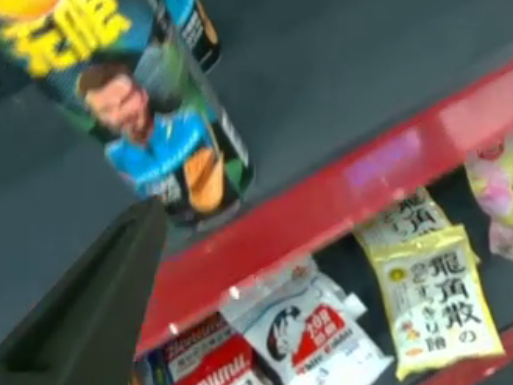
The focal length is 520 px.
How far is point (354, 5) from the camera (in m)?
0.380
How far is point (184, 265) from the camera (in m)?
0.290
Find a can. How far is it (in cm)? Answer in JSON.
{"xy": [64, 3], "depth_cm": 18.7}
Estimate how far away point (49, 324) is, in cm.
8.8
